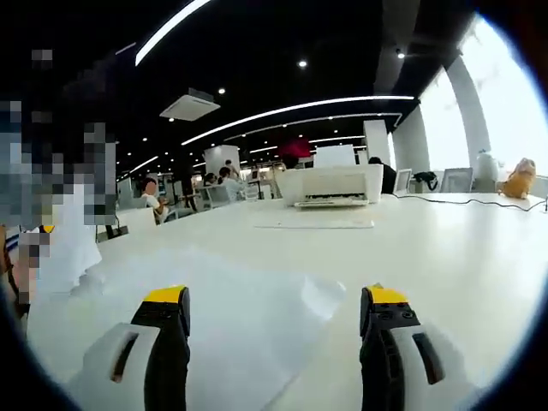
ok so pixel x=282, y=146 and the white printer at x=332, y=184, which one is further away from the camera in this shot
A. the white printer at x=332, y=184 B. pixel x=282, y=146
B
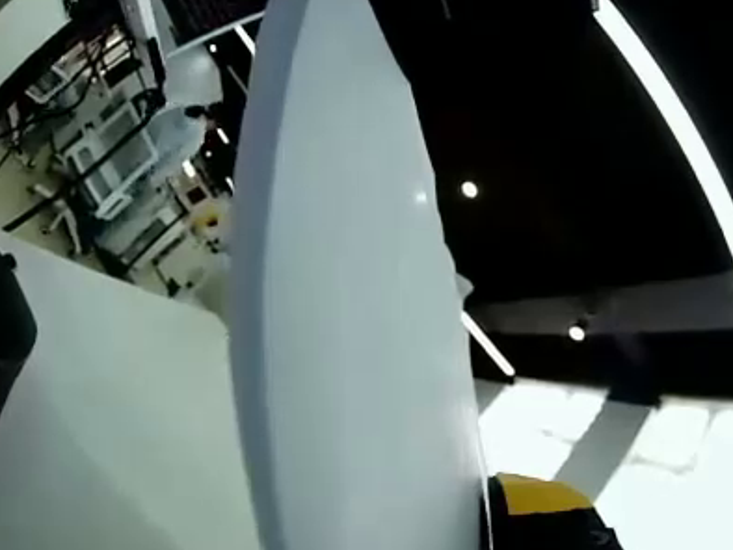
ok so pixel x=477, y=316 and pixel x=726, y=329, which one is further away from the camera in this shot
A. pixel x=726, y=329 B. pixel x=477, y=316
B
